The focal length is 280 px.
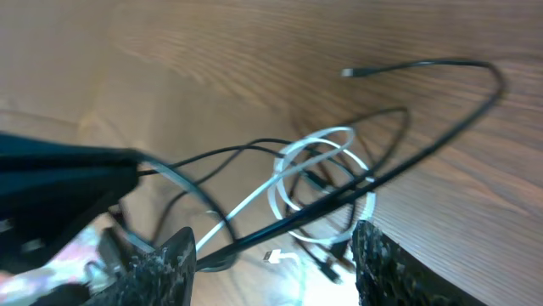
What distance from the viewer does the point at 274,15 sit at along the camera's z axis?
408mm

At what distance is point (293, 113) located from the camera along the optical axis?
36.3cm

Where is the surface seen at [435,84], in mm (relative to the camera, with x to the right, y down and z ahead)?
(161, -65, 264)

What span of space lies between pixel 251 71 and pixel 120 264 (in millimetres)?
456

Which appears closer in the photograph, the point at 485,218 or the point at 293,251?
the point at 485,218

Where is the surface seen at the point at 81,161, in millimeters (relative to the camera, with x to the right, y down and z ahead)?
(-102, 6, 149)

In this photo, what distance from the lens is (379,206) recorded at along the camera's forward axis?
0.282 m

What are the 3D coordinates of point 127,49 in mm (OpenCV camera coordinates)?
(-373, -269, 721)

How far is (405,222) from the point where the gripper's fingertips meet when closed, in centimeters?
21.8

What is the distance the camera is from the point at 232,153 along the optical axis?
16.71 inches

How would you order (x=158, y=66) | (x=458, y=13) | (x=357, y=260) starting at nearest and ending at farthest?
(x=357, y=260) → (x=458, y=13) → (x=158, y=66)

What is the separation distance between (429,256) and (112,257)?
0.588 meters

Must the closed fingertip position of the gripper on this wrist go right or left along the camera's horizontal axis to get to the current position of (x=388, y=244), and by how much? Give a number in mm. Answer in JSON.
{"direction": "right", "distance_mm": 33}

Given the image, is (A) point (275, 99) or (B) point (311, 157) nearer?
(B) point (311, 157)

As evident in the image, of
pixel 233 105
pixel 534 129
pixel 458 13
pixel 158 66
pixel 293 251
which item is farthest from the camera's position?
pixel 158 66

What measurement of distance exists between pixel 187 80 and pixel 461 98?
0.442 meters

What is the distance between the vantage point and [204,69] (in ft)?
1.641

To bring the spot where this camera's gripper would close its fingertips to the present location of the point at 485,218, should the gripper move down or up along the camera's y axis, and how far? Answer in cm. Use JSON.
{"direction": "down", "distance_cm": 2.0}

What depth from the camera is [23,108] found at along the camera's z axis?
73.4 cm

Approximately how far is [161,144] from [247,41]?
0.271m

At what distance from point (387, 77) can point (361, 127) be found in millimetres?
59

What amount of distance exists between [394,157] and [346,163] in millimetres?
52

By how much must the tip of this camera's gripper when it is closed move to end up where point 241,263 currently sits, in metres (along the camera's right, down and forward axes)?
(-0.039, 0.121, 0.291)

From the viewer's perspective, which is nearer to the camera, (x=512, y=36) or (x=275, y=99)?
(x=512, y=36)

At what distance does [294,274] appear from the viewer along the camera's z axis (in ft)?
1.086

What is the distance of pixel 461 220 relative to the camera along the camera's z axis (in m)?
0.238

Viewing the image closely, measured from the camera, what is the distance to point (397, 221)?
0.269 meters
